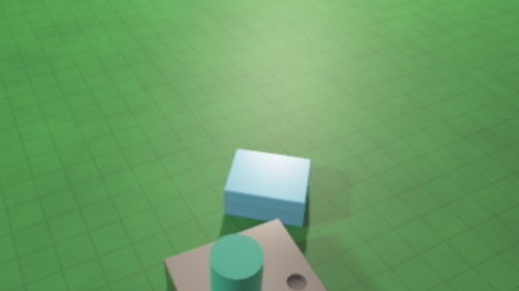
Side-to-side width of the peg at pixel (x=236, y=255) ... 0.022 metres
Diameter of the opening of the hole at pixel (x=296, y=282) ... 0.010 metres
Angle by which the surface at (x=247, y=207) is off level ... 90 deg
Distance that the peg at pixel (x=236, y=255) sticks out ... 0.064 metres
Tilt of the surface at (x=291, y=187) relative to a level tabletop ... 0 deg
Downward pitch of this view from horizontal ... 41 deg
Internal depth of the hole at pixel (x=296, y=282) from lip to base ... 0.005 metres
